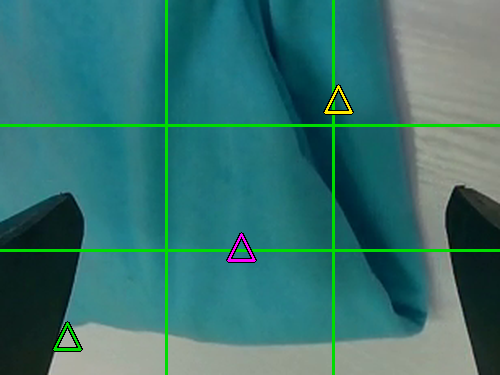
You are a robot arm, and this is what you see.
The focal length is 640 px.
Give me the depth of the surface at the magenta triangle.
The distance from the camera to the surface at the magenta triangle is 0.227 m.
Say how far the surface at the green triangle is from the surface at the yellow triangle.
The Euclidean distance from the surface at the green triangle to the surface at the yellow triangle measures 0.224 m.
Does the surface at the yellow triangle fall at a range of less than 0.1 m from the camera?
No.
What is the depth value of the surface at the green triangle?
Seen from the camera, the surface at the green triangle lies at a depth of 0.354 m.
